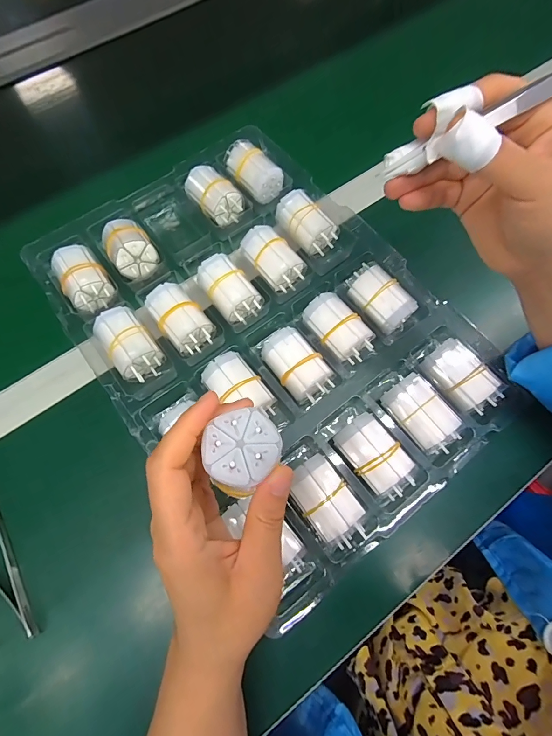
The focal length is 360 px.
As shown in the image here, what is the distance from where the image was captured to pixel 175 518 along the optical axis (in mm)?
163

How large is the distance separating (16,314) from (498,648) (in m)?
0.58

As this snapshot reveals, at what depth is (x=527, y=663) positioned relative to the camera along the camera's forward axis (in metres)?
0.21

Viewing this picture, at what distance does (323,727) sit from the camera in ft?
0.80

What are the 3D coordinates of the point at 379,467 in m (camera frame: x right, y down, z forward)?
(0.077, 0.075, 0.268)

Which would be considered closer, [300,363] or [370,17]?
[300,363]

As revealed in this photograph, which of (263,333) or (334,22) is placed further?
(334,22)

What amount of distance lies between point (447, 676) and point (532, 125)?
32.5cm

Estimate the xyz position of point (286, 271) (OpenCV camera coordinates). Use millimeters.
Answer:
(9, -88, 325)

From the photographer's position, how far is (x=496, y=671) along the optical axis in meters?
0.21

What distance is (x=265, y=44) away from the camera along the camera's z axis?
4.830 ft

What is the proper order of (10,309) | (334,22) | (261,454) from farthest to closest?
(334,22)
(10,309)
(261,454)

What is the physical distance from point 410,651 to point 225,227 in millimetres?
399

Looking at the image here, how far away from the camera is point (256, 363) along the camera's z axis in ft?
1.01

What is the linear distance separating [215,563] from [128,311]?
22.9cm

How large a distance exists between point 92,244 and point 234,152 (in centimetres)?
17.7

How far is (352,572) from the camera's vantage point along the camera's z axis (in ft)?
1.37

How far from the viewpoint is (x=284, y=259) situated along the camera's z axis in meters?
0.33

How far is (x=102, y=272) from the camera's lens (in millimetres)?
339

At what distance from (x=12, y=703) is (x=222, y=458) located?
0.35m

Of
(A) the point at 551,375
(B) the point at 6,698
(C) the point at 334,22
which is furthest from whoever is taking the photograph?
(C) the point at 334,22

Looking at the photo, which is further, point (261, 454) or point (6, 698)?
point (6, 698)

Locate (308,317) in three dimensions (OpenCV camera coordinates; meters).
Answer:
(0.029, -0.045, 0.316)
